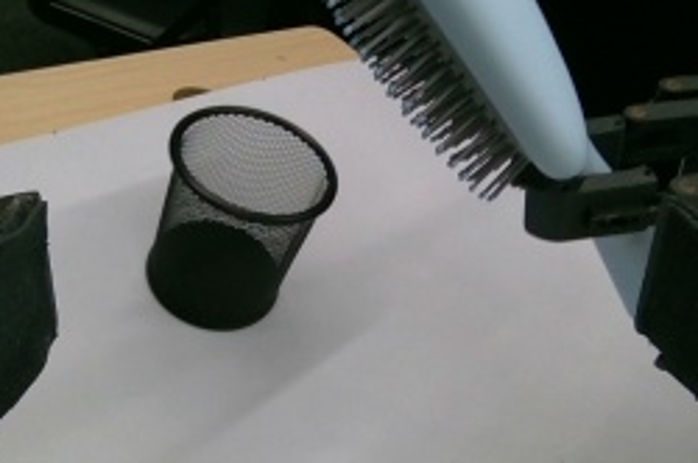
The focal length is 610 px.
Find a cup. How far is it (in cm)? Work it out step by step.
Position in the image: (252, 185)
Edge pixels: (221, 331), (264, 112)
Size in pixels = √((264 − 221)² + (331 − 112)²) = 223 px
Actual size ≈ 12.9 cm
Depth = focal length × actual size ÷ size in pixels = 610 × 12.9 ÷ 223 = 35.3 cm
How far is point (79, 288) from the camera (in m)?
0.344
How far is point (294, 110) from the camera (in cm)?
54.6
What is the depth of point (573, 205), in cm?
19.8
